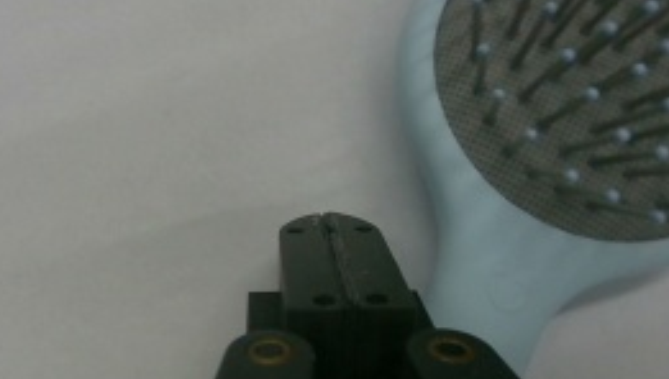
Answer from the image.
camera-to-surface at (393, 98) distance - 13.6 centimetres
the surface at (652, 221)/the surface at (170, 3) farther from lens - the surface at (170, 3)
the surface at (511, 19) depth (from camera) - 11.8 centimetres
